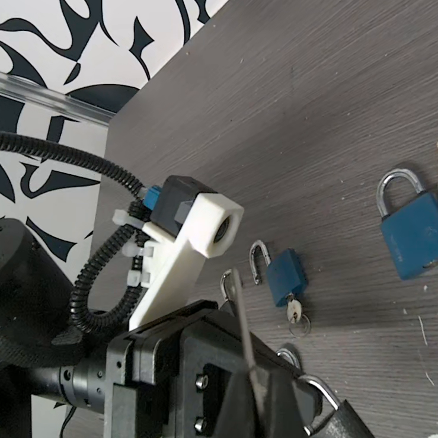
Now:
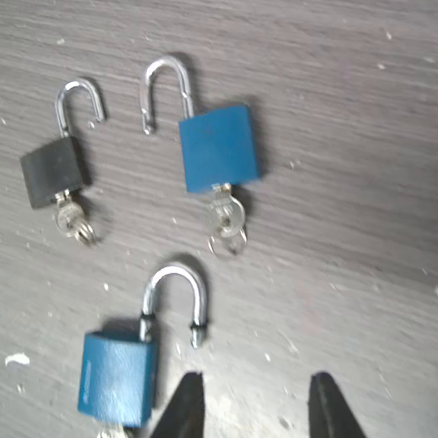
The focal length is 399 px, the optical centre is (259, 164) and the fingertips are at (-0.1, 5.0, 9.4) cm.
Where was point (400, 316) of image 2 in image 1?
[391, 336]
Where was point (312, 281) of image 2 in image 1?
[344, 333]
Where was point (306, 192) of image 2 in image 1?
[329, 282]
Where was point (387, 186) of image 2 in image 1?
[363, 261]
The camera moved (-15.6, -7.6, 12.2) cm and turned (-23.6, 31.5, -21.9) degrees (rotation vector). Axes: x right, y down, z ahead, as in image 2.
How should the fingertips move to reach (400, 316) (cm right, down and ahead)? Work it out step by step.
In image 1: (391, 336)
Lens distortion: small
Without the rotation = (391, 336) rotated by (23.6, -31.5, 21.9) degrees = (128, 154)
Parallax in x = 128 - 400 = -272 px
Pixels from centre = 128 - 259 = -131 px
Depth = (focal length * move right - pixels from centre * move ahead) / parallax = (399 * (-15.6) - (-131) * 12.2) / (-272) = (-6224.4 - (-1598.2)) / (-272) = -4626.2 / (-272) = 17.0 cm
Right of the camera: about 6.1 cm
Down from the camera: about 6.1 cm
Offset = (right, down, depth) - fingertips = (6.1, 6.1, 17.0) - (-0.1, 5.0, 9.4) = (6.2, 1.1, 7.6) cm
Would closing now pinch that exact spot? no
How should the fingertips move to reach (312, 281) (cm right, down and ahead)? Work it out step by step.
In image 1: (344, 333)
Lens distortion: small
Without the rotation = (344, 333) rotated by (23.6, -31.5, 21.9) degrees = (84, 140)
Parallax in x = 84 - 312 = -228 px
Pixels from centre = 84 - 259 = -175 px
Depth = (focal length * move right - pixels from centre * move ahead) / parallax = (399 * (-15.6) - (-175) * 12.2) / (-228) = (-6224.4 - (-2135)) / (-228) = -4089.4 / (-228) = 17.9 cm
Right of the camera: about 2.4 cm
Down from the camera: about 5.0 cm
Offset = (right, down, depth) - fingertips = (2.4, 5.0, 17.9) - (-0.1, 5.0, 9.4) = (2.5, 0.0, 8.5) cm
Would closing now pinch that exact spot? no
